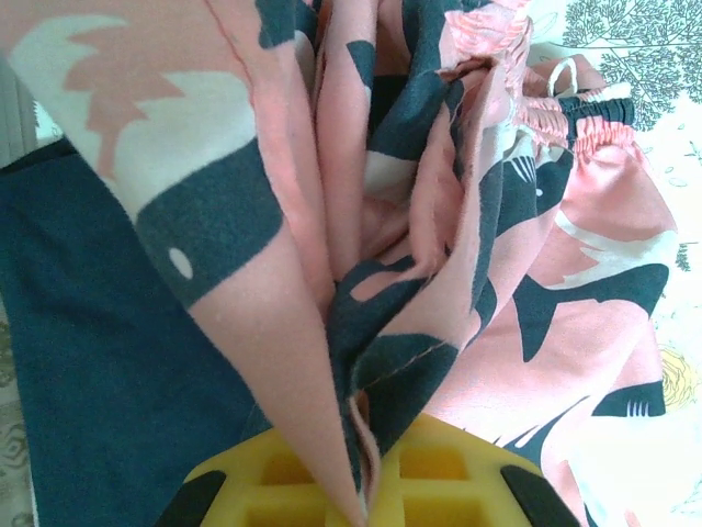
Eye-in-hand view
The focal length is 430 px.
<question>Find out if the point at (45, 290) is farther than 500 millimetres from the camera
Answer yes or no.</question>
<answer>No.</answer>
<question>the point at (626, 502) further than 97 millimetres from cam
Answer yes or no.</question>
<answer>Yes.</answer>
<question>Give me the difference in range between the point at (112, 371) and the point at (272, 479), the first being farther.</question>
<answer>The point at (112, 371) is 172 millimetres farther back.</answer>
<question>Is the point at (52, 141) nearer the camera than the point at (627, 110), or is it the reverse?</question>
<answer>the point at (627, 110)</answer>
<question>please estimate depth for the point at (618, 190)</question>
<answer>Approximately 178 millimetres.</answer>
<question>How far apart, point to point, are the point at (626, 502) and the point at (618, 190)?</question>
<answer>Straight line: 175 millimetres.</answer>
